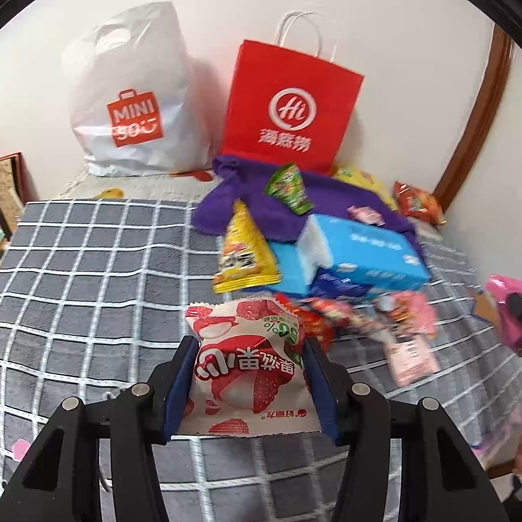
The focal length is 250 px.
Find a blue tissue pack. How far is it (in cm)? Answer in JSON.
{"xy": [358, 252], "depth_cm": 24.6}
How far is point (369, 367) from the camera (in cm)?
21.4
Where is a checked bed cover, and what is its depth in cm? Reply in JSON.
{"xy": [86, 290], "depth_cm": 20.7}
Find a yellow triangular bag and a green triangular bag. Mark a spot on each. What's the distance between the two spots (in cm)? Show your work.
Yellow triangular bag: at (243, 252), depth ≈ 24.4 cm
Green triangular bag: at (287, 188), depth ≈ 36.5 cm
Offset across the image ≈ 13.2 cm
Depth offset = 36.5 − 24.4 = 12.1 cm
Distance = √(offset across the image² + depth offset²) = √(13.2² + 12.1²) = 17.9 cm
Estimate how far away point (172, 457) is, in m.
0.133
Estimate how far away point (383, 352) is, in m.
0.229
